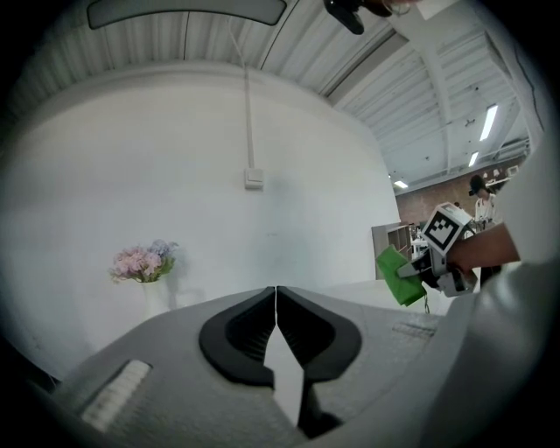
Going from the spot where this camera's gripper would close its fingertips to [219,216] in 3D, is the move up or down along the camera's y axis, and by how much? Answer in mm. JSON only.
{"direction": "up", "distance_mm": 75}

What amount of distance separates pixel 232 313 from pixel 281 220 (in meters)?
0.591

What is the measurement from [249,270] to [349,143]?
4.746ft

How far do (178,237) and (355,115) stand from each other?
7.990 feet

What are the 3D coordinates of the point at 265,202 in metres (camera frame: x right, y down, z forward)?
(-0.050, -0.093, 0.631)

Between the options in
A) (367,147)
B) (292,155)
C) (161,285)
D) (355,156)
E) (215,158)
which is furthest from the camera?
(367,147)

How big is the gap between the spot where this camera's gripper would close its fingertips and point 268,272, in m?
0.503

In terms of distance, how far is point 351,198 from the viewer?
942mm

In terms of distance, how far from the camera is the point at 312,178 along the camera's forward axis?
792 millimetres

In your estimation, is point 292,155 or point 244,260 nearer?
point 244,260

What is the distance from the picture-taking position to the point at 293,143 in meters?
0.783

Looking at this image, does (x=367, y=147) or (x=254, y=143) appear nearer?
(x=254, y=143)

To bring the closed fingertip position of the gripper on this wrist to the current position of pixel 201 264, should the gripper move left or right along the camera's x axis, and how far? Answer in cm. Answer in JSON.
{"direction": "left", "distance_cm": 30.3}

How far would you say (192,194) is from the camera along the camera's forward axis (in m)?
0.498

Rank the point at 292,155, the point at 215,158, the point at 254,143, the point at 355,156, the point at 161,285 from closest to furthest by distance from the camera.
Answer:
the point at 161,285
the point at 215,158
the point at 254,143
the point at 292,155
the point at 355,156

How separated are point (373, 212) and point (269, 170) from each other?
1.050 metres

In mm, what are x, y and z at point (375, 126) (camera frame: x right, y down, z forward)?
(1659, -1588, 1598)

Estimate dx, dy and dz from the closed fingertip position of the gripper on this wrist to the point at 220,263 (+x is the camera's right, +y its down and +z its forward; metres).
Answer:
(-0.233, 0.119, 0.394)

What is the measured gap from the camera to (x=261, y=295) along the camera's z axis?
0.303 ft

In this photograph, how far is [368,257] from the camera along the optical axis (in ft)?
3.066

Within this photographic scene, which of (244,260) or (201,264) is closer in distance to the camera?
(201,264)

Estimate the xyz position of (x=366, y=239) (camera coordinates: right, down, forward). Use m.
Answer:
(0.735, 0.144, 0.951)

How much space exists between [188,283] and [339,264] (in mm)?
817

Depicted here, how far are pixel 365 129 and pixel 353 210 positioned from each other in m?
1.619

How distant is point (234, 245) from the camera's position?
54.0cm

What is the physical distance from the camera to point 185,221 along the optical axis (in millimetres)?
472

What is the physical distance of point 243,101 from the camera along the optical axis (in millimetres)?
681
